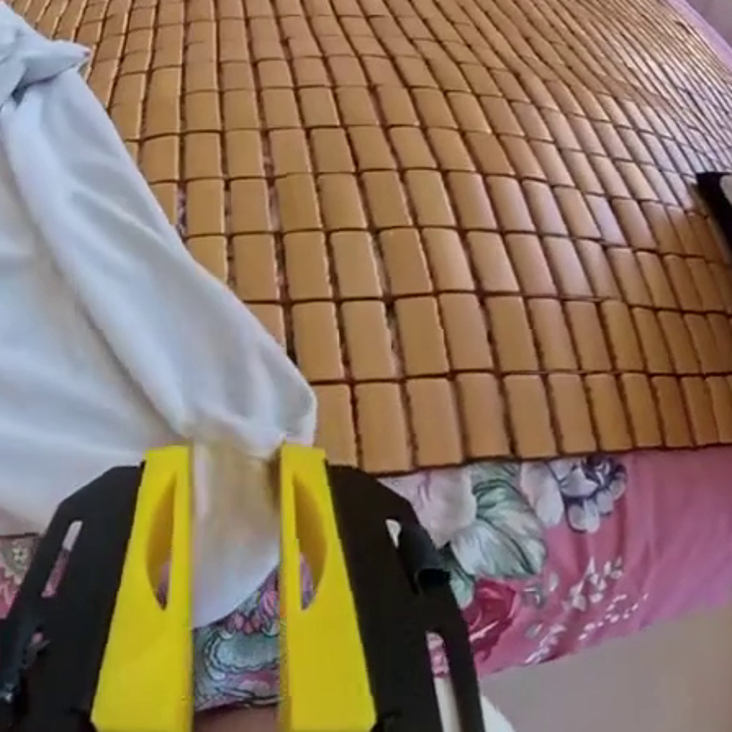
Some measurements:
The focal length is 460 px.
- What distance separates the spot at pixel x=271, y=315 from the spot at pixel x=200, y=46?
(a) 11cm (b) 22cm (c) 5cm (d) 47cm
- (b) 22cm
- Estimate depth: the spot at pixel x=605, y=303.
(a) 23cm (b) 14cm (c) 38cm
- (a) 23cm
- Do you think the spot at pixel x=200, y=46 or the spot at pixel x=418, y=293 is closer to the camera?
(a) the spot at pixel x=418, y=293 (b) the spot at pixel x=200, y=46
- (a) the spot at pixel x=418, y=293
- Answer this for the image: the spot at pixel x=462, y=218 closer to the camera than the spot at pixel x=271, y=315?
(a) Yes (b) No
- (b) No
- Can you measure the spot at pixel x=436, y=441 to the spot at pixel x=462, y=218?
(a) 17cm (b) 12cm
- (b) 12cm
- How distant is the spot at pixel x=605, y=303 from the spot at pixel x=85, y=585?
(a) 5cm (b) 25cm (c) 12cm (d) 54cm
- (b) 25cm
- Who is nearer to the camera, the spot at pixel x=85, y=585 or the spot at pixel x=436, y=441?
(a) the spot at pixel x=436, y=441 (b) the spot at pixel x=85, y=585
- (b) the spot at pixel x=85, y=585
